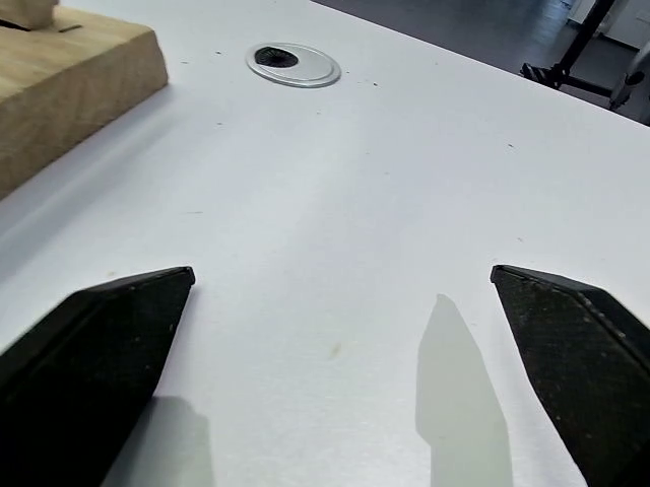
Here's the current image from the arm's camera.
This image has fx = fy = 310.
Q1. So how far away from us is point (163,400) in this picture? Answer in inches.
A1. about 3.1in

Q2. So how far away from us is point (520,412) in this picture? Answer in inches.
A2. about 3.5in

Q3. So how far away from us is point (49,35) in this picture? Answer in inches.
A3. about 5.2in

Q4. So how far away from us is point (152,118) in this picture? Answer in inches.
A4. about 5.7in

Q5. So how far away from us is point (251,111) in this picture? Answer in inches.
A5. about 6.4in

